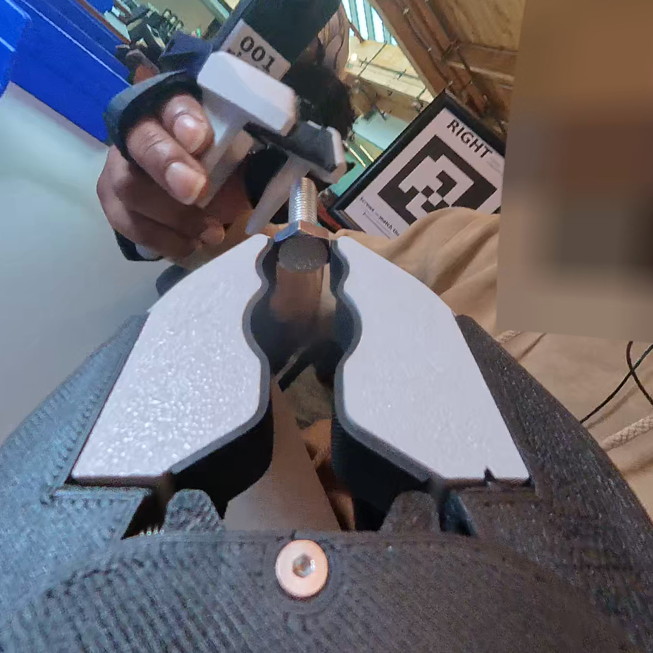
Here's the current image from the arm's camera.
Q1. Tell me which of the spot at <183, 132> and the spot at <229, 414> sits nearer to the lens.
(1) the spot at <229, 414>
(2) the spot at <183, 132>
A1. (1)

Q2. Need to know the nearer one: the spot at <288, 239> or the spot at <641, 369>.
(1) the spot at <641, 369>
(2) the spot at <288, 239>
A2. (2)

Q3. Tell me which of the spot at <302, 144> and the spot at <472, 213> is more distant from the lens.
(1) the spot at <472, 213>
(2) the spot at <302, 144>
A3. (1)

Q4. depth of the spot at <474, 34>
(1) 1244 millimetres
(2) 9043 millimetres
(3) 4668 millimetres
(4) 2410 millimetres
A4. (3)

